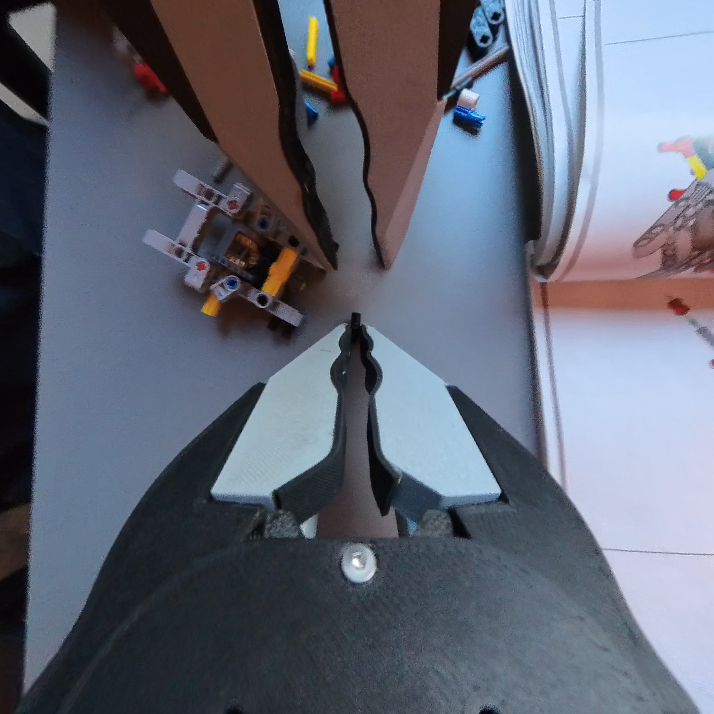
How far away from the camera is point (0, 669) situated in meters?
0.215

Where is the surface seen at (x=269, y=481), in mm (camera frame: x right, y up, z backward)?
(-19, -28, -67)

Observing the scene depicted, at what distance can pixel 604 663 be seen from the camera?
4.0 cm

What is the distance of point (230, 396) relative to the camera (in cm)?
16.7

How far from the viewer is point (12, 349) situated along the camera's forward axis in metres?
0.204

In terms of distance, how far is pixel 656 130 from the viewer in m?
0.103

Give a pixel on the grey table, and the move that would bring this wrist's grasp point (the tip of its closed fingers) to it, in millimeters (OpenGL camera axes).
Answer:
[116, 387], offset (-143, -32, -26)

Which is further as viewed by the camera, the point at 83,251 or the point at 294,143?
the point at 83,251

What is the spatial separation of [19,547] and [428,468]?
160.2 cm

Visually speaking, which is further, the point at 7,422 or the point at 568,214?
the point at 7,422

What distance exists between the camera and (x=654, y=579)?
12.6 centimetres

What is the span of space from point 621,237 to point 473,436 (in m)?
0.094

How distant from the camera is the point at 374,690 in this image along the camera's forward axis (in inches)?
1.49

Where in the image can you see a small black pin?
(354,321)

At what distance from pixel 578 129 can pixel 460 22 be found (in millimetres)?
79

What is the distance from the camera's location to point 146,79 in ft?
0.563

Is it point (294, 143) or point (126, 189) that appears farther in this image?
point (126, 189)

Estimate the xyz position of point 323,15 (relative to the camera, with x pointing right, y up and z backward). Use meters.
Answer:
(-0.019, 0.188, -0.165)

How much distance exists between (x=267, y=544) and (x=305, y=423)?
0.034 meters
